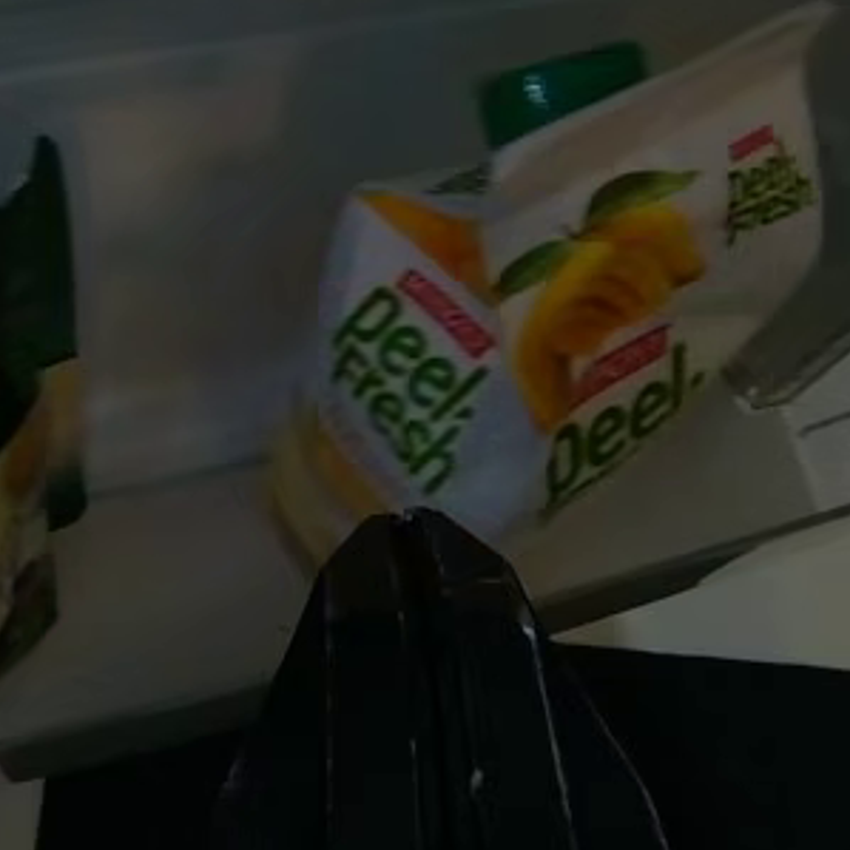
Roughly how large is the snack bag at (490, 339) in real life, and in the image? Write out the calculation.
Physical size ≈ 12.2 cm
Edges: (291, 422), (819, 204)
Size in pixels = sqrt((819 - 291)^2 + (422 - 204)^2) = 571 px
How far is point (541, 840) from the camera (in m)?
0.069
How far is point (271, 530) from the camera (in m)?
0.372
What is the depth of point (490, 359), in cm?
20.4
